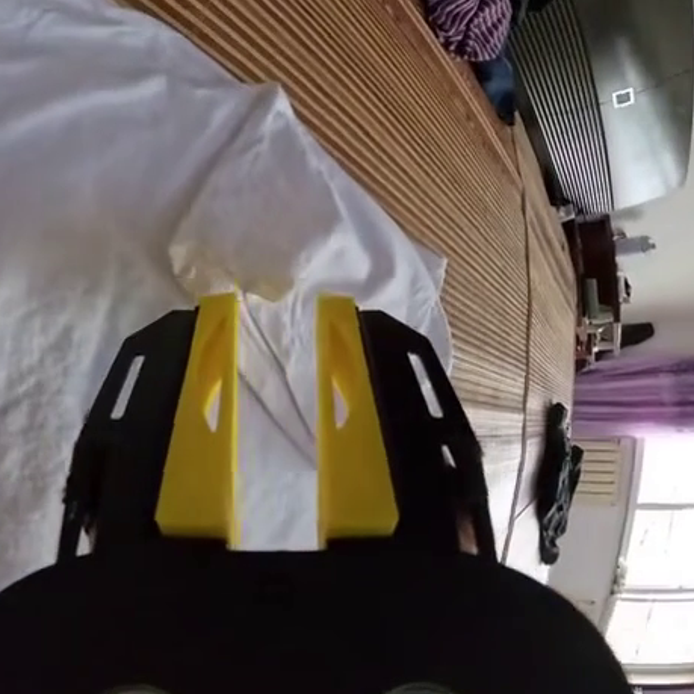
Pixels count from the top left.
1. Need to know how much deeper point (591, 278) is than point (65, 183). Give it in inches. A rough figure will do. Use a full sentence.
From the camera, point (591, 278) is more distant than point (65, 183) by 81 inches.
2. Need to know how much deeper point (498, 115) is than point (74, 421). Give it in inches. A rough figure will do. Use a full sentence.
From the camera, point (498, 115) is more distant than point (74, 421) by 26 inches.
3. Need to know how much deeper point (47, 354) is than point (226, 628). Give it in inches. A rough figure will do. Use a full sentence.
From the camera, point (47, 354) is more distant than point (226, 628) by 5 inches.
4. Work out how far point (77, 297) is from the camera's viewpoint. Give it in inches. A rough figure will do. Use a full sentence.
Point (77, 297) has a depth from the camera of 7 inches.
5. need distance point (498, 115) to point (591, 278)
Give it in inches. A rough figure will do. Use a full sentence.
The 3D distance between point (498, 115) and point (591, 278) comes to 69 inches.
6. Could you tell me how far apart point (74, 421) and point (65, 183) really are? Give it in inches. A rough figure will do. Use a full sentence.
The direct distance between point (74, 421) and point (65, 183) works out to 4 inches.
